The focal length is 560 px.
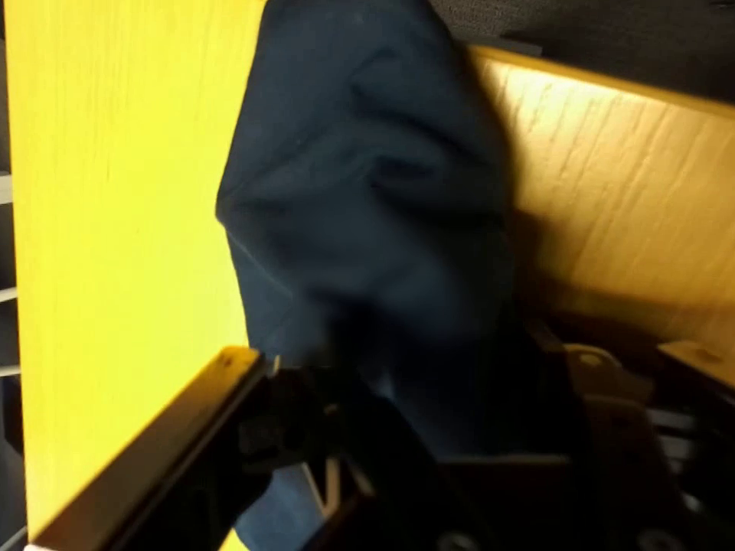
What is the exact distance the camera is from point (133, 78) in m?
0.262

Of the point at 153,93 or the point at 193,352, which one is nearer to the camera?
the point at 153,93

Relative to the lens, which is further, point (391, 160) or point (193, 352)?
point (193, 352)

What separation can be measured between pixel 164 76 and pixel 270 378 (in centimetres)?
18.4

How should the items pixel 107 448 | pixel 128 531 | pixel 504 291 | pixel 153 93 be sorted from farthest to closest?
pixel 107 448, pixel 153 93, pixel 504 291, pixel 128 531

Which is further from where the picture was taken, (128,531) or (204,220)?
(204,220)

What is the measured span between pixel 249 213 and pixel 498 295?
0.081 meters

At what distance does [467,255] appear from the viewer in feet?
0.490

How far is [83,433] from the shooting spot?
38.5 centimetres

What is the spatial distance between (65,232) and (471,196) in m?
0.274

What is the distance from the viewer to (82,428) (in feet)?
1.257

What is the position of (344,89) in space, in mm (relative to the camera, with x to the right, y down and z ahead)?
(-7, -55, 165)

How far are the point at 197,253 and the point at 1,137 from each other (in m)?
1.873

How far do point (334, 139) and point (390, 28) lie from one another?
0.034 metres

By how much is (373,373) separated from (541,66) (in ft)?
0.327

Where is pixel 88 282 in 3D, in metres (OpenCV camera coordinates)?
(-0.169, 0.004, 0.330)

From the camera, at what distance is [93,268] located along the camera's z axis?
32.3cm

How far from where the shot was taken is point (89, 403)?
0.368m

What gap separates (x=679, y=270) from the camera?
0.159 metres

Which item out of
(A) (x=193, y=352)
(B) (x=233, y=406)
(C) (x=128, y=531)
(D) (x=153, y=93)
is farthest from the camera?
(A) (x=193, y=352)

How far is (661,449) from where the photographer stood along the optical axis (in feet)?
0.312

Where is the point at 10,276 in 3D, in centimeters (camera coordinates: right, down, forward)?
(-122.6, 0.4, 184.8)

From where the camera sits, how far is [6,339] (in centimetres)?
195.1
